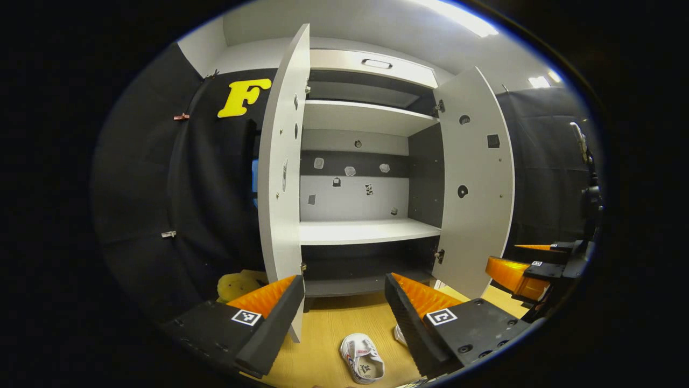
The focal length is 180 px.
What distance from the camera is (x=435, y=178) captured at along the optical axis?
1.828 feet

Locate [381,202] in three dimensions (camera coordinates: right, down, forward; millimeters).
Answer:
(172, 36, 744)

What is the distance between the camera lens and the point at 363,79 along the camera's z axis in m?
0.499

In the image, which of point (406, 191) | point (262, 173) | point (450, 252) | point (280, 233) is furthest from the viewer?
point (406, 191)

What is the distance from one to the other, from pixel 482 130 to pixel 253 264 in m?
1.105

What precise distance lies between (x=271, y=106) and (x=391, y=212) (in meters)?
0.687

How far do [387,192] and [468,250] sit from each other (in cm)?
45.3

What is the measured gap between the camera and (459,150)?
1.360 ft

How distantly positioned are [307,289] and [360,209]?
0.427 meters

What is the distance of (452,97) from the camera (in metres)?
0.389

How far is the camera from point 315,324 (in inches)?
15.47

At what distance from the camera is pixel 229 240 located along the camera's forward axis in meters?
0.709

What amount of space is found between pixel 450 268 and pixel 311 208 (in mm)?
585

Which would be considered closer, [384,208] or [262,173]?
[262,173]

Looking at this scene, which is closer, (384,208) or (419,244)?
(419,244)

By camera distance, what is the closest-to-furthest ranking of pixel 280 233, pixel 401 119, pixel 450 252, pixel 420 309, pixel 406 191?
pixel 420 309
pixel 280 233
pixel 450 252
pixel 401 119
pixel 406 191

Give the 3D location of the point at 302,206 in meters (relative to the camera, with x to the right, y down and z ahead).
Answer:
(-0.169, 0.052, 0.706)

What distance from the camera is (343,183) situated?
72.5cm

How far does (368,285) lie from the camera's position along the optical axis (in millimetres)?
466

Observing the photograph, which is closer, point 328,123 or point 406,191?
point 328,123

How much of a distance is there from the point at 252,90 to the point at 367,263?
3.809 ft

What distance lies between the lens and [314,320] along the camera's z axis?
0.412 metres

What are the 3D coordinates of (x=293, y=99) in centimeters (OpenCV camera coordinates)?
(-9.0, -19.9, 26.1)
